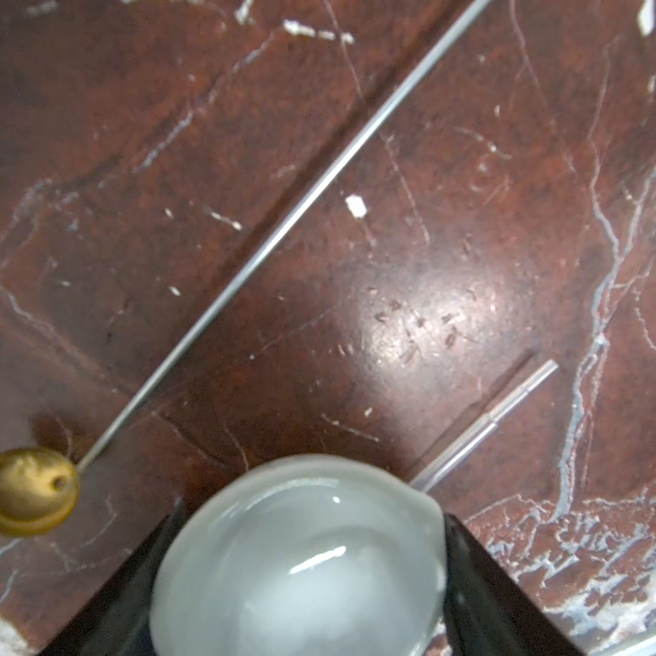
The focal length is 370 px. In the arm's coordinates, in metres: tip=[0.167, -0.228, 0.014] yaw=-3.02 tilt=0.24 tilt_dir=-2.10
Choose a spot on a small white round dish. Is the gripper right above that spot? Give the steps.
Small white round dish: at (298, 562)
Spot straight below the gripper: (306, 539)
Gap right in the image ≈ -0.004 m
Gap up in the image ≈ 0.010 m, ignoring height (the point only appears below the landing spot because of the viewpoint)
Image right, in the arm's axes = (cos(yaw), sin(yaw)) = (cos(-3.02), sin(-3.02)) = (-0.993, -0.121)
Image up, in the arm's axes = (-sin(yaw), cos(yaw)) = (0.121, -0.993)
Move = gap right · image right + gap up · image up = -0.004 · (-0.993, -0.121) + 0.010 · (0.121, -0.993) = (0.005, -0.009) m
New position = tip + move = (0.167, -0.228) + (0.005, -0.009) = (0.172, -0.237) m
Distance to move = √(0.005² + (-0.009)²) = 0.010 m
Lined up (within 0.02 m)? 0.010 < 0.02, so yes
